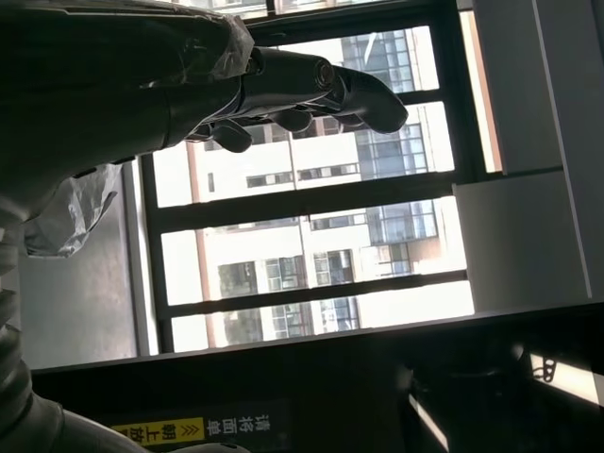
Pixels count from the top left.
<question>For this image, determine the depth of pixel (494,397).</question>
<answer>Around 35.9 centimetres</answer>
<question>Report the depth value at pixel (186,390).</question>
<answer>Around 37.3 centimetres</answer>
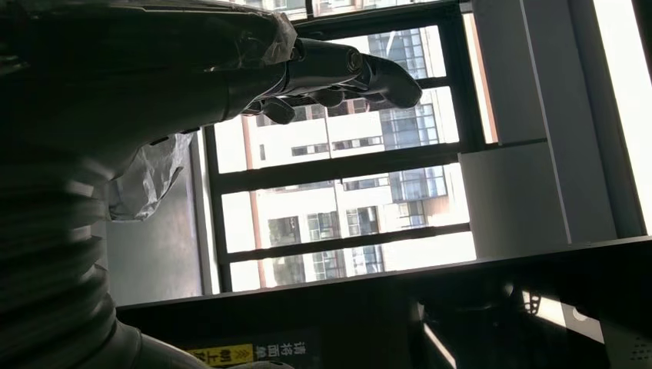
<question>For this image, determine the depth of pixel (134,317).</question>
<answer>Around 39.7 centimetres</answer>
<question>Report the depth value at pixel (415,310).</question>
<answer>Around 37.2 centimetres</answer>
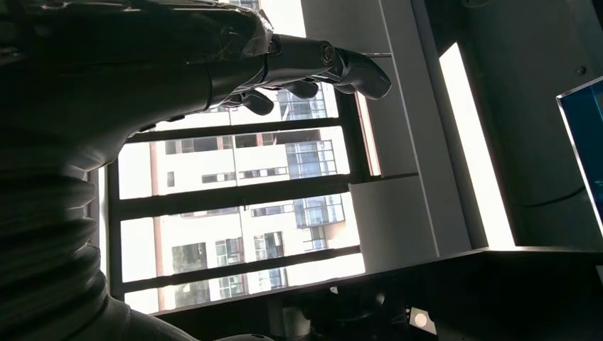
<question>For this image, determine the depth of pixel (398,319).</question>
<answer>Around 38.3 centimetres</answer>
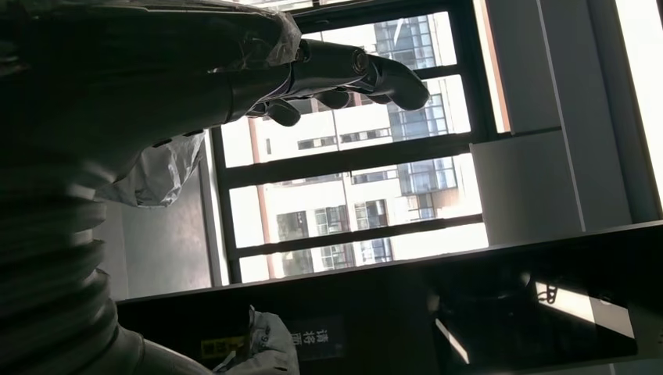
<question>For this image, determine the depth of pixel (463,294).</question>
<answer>Around 37.2 centimetres</answer>
